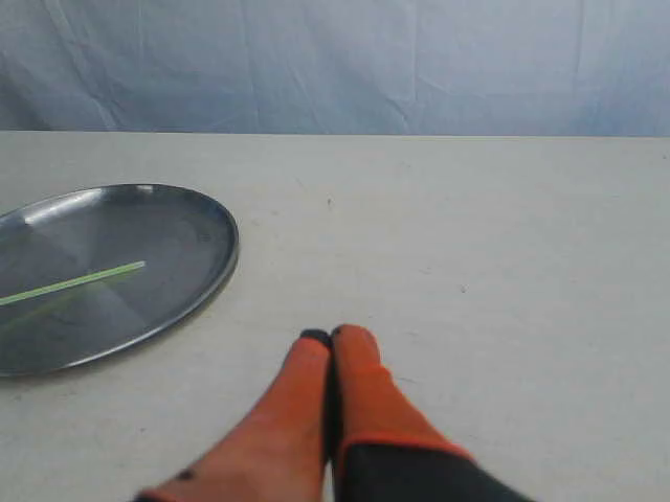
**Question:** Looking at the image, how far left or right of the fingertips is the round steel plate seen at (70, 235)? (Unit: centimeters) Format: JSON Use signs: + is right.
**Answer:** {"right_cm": -24}

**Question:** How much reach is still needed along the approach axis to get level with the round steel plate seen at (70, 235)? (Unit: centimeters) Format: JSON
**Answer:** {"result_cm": 36}

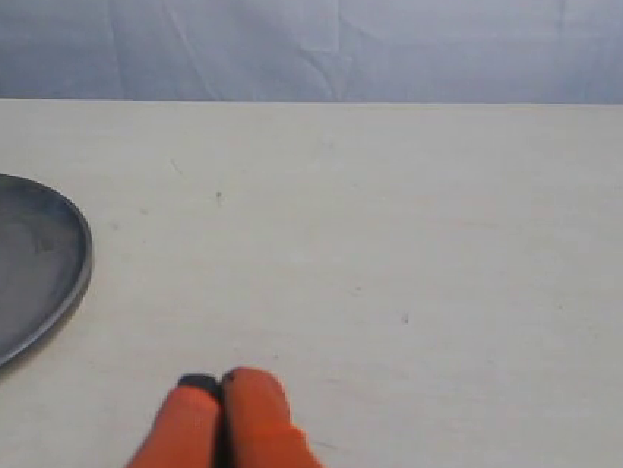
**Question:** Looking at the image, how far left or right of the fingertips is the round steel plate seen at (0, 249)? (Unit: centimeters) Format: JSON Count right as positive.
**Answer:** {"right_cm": -14}

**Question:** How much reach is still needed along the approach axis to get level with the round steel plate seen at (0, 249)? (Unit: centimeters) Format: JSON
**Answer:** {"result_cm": 34}

